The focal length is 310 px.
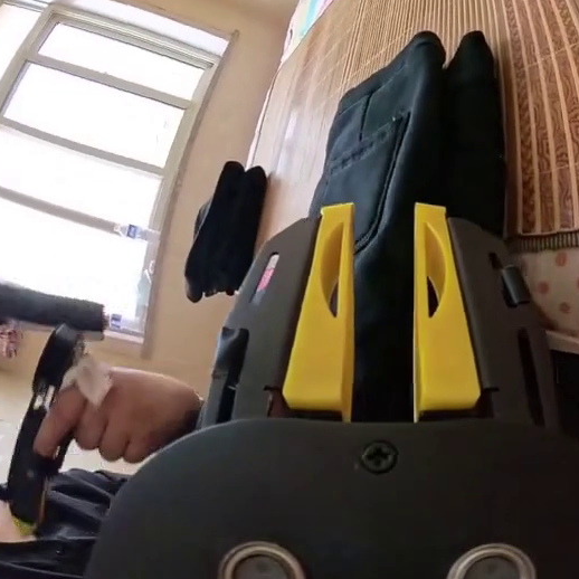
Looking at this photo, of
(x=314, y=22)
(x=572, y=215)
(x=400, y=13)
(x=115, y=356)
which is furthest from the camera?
(x=115, y=356)

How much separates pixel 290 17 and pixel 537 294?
2.409 m

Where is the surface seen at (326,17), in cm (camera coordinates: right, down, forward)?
(6.8, -87.1, 76.3)

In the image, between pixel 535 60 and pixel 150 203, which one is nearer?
pixel 535 60

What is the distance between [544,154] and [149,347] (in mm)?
1904

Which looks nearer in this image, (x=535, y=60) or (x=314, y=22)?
(x=535, y=60)

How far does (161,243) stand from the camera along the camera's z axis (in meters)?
1.713

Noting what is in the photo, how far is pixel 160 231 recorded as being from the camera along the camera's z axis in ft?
5.635

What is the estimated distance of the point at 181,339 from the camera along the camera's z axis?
5.826ft

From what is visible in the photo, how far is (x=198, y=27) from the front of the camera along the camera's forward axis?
5.312 ft

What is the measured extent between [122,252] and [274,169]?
1341mm

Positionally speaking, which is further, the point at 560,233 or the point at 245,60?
the point at 245,60

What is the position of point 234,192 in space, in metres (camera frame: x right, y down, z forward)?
(-0.176, -0.283, 0.928)

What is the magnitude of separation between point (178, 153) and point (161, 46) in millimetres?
888

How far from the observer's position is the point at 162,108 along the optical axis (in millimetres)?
1844

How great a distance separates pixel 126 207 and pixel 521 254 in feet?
6.784

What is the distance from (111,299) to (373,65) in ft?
6.230

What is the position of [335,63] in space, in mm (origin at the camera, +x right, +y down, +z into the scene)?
(81, -511, 586)

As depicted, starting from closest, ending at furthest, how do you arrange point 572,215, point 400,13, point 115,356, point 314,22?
point 572,215
point 400,13
point 314,22
point 115,356

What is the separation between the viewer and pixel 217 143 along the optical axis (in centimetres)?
173.1

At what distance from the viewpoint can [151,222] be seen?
5.978 feet

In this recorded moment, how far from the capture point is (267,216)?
87.3cm

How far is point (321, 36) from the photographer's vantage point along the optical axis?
757mm
